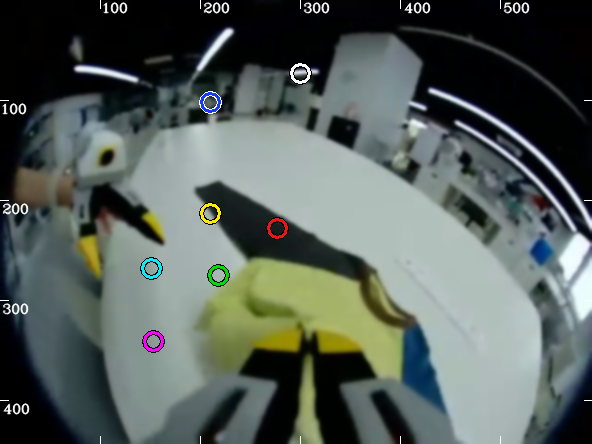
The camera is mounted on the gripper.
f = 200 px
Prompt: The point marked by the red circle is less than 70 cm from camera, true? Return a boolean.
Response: true

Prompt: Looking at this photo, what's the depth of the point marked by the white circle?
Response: 409.3 cm

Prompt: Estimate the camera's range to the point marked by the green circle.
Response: 28.5 cm

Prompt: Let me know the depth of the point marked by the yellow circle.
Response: 39.4 cm

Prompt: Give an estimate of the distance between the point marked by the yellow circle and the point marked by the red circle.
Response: 15.9 cm

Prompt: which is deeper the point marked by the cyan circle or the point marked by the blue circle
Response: the point marked by the blue circle

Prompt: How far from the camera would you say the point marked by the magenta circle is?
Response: 17.5 cm

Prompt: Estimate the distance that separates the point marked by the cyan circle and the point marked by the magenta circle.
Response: 13.4 cm

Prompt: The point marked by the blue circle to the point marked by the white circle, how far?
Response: 269.6 cm

